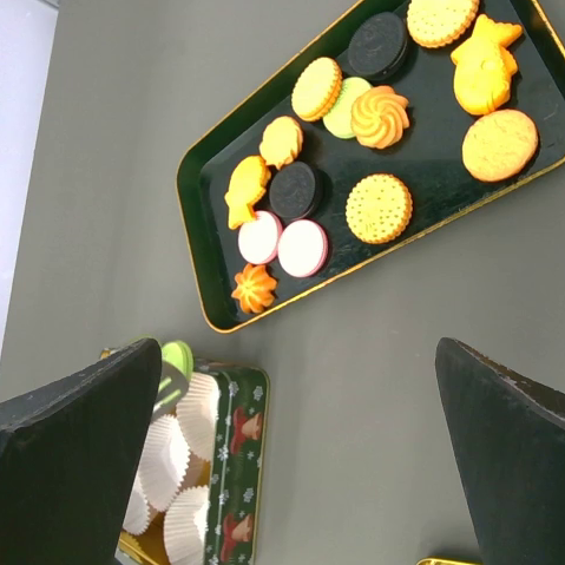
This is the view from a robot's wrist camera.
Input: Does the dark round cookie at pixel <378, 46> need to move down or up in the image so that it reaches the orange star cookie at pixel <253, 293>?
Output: Down
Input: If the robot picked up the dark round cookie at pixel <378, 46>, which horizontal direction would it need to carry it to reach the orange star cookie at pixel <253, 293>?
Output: Left
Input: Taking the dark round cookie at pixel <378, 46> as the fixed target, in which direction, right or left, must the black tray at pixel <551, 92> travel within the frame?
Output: Left
